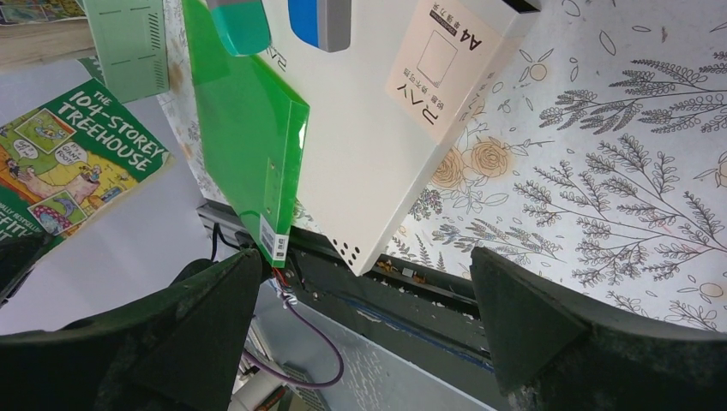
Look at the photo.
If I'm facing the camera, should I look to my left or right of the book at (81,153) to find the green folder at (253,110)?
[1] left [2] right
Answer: [1] left
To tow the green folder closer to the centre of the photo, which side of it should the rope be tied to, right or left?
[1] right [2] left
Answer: [1] right
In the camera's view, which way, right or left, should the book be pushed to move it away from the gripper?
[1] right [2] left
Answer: [2] left
